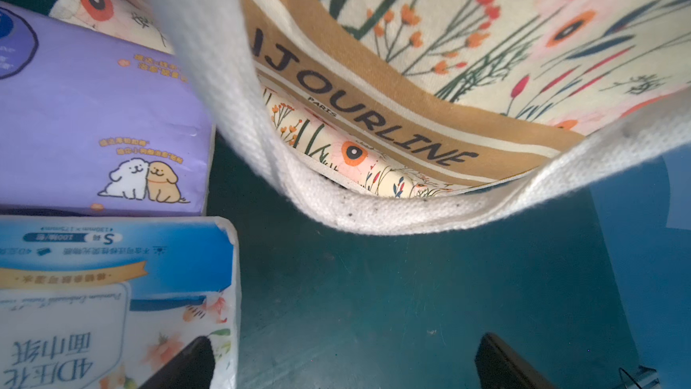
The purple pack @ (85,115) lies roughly 0.158 meters from the fingertips.
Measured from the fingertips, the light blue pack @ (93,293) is 0.109 meters away.
